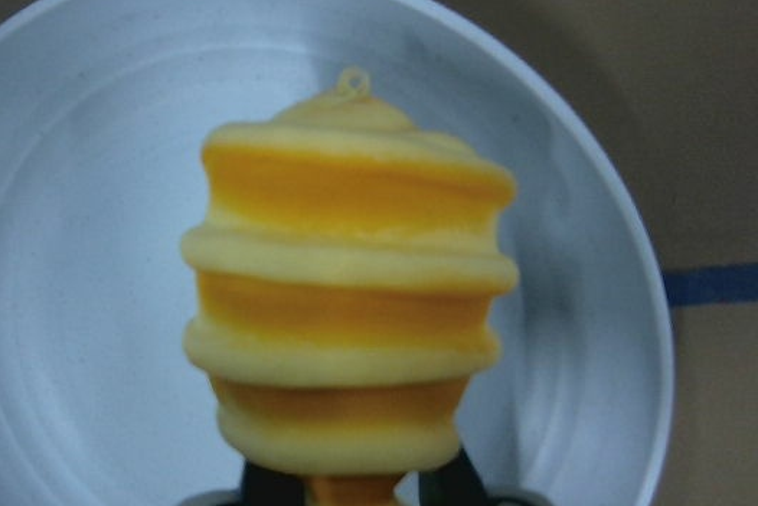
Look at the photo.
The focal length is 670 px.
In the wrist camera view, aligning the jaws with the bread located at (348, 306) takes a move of 4 mm to the left and 49 mm up.
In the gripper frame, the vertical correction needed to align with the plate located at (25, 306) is 28 mm up.
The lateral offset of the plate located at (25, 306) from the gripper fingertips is 92 mm to the left.
